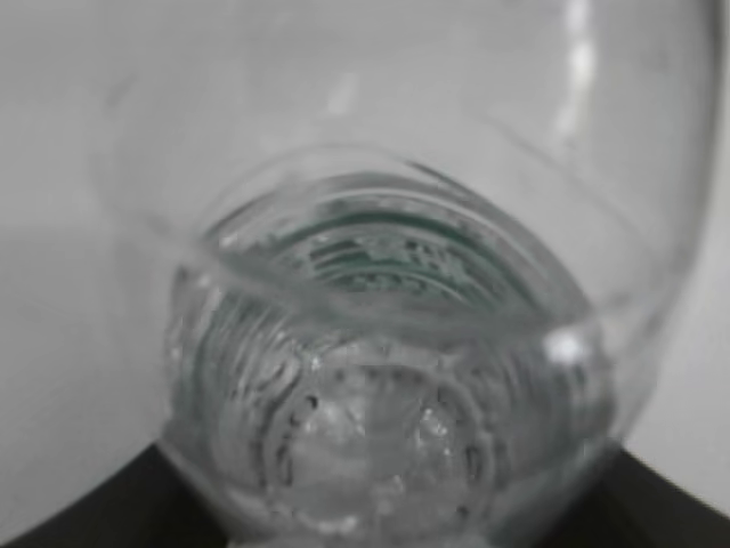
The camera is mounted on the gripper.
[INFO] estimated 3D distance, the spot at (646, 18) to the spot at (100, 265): 0.286 metres
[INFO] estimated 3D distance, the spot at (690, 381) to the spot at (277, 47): 0.213 metres
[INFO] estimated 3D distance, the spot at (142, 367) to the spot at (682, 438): 0.157 metres
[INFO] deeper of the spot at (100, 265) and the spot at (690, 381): the spot at (100, 265)
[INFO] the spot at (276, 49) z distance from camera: 0.261 metres
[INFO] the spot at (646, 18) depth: 0.294 metres
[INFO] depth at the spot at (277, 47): 0.262 metres
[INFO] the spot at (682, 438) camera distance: 0.157 metres
